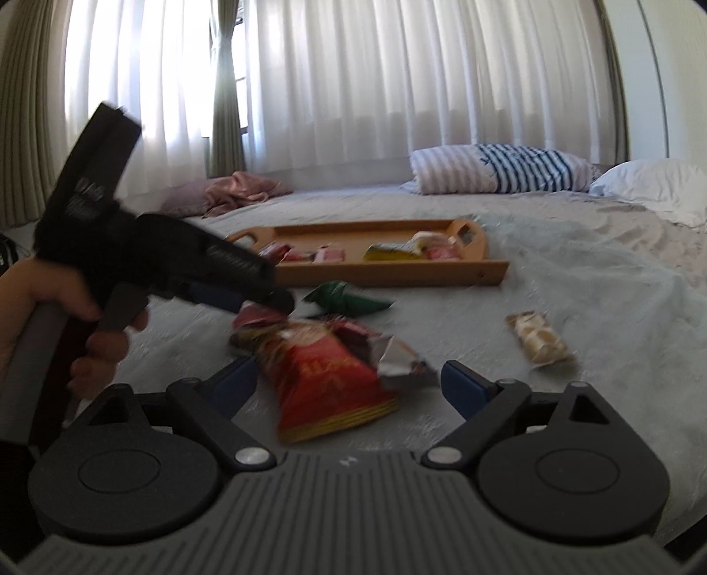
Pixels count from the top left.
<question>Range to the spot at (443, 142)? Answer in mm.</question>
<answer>Roughly 1602 millimetres.</answer>
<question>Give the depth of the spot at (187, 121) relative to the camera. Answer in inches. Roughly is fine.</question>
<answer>Roughly 57 inches.</answer>
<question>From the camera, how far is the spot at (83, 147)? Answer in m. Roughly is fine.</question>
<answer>Roughly 0.11 metres.</answer>
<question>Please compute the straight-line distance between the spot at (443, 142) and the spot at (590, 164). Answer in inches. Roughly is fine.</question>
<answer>Roughly 31 inches.</answer>
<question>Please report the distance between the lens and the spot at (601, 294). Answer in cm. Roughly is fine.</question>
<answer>Roughly 26 centimetres.</answer>
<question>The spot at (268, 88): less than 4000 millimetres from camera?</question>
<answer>Yes.</answer>
